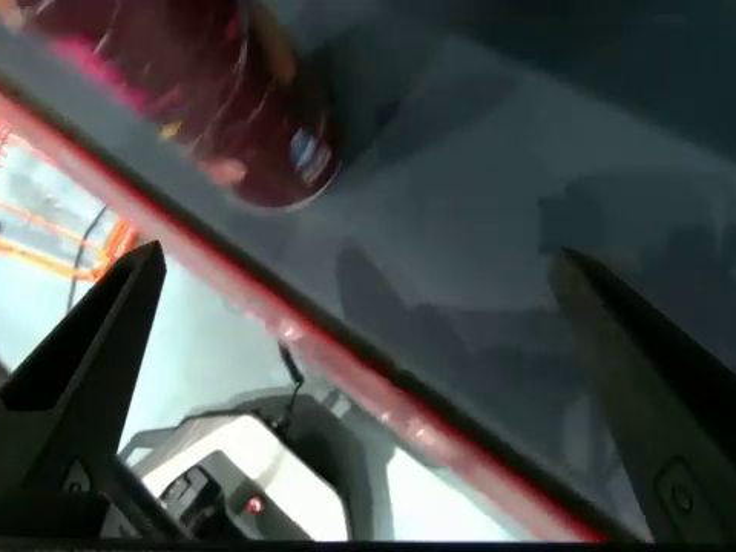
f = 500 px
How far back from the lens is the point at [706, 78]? Around 9.4in.
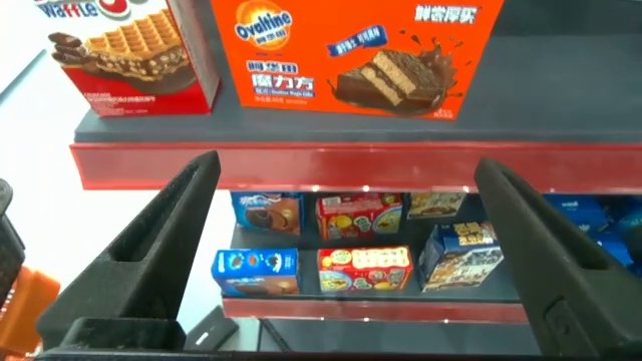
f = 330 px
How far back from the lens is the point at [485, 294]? Around 21.1in.
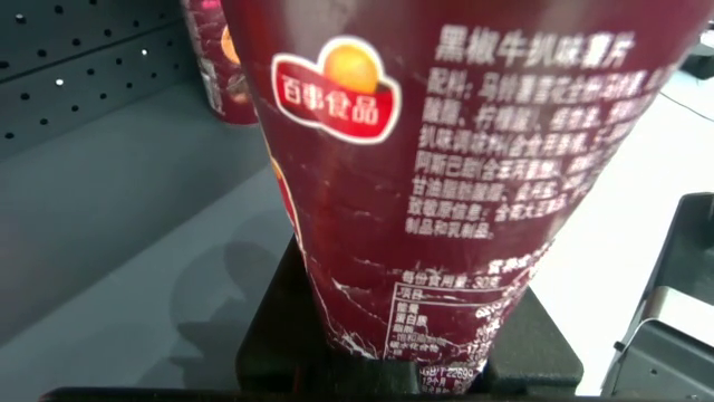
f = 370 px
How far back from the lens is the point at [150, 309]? Around 8.7in.
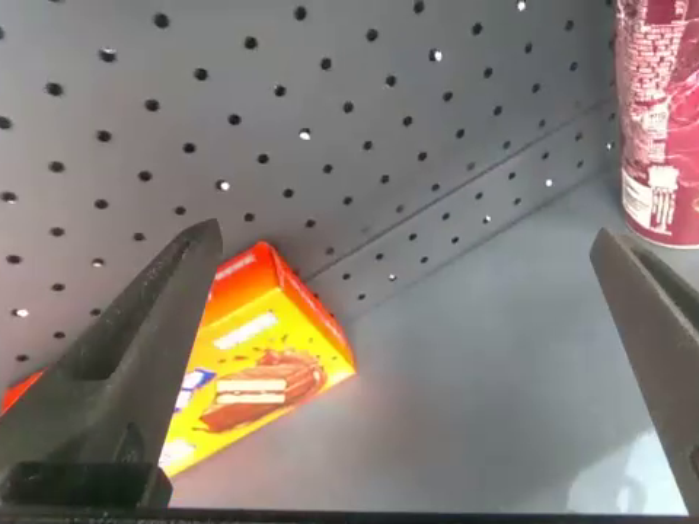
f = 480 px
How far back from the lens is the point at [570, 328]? Around 10.4in.
